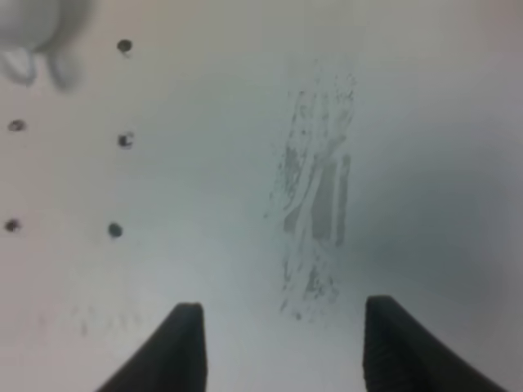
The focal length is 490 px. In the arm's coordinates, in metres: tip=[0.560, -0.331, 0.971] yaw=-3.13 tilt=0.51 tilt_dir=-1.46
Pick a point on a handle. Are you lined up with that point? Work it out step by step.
Handle: at (17, 61)
Where the gripper would land: (285, 280)
Error right in the picture ≈ -0.195 m
Error up in the picture ≈ 0.160 m
Picture right, in the arm's axes = (cos(yaw), sin(yaw)) = (cos(-3.13), sin(-3.13)) = (-1.000, -0.012)
Picture up, in the arm's axes = (-sin(yaw), cos(yaw)) = (0.012, -1.000)
Move = error right × picture right + error up × picture up = -0.195 × (-1.000, -0.012) + 0.160 × (0.012, -1.000) = (0.197, -0.158) m
Goal = tip + move = (0.560, -0.331) + (0.197, -0.158) = (0.757, -0.489) m
Length of the move = √(0.197² + (-0.158)²) = 0.253 m
Lined up (within 0.02 m)? 0.253 ≥ 0.02, so no
